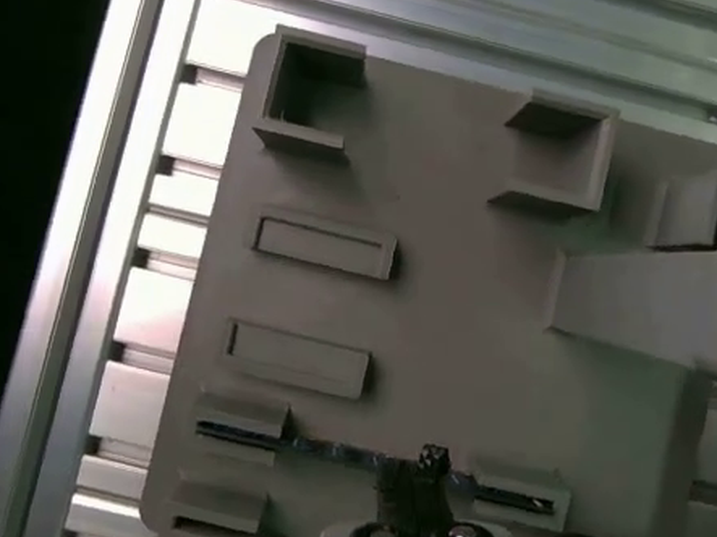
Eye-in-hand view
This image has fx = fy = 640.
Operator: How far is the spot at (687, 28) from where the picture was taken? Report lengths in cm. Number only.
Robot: 26.7
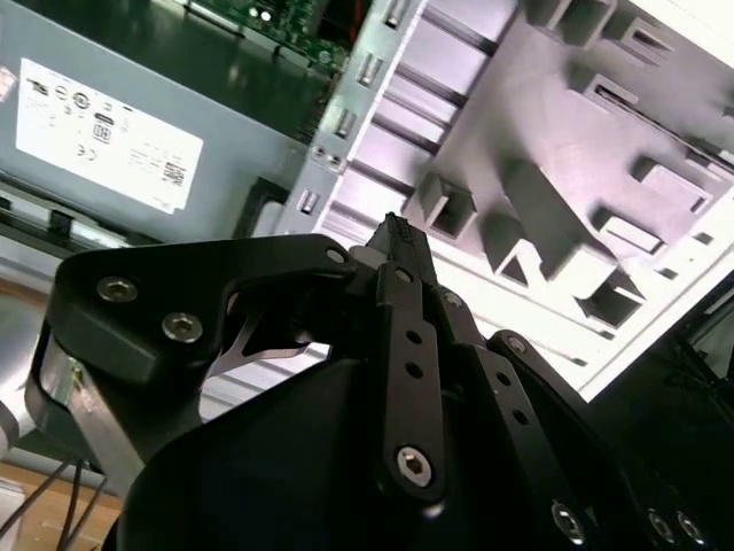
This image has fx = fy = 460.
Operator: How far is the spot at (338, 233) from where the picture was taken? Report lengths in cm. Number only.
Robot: 39.4
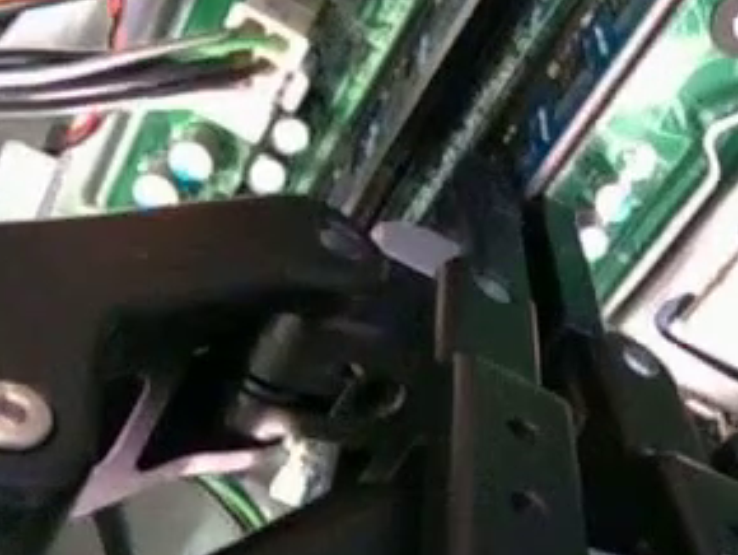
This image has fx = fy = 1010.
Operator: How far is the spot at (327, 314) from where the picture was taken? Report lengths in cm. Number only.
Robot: 11.1
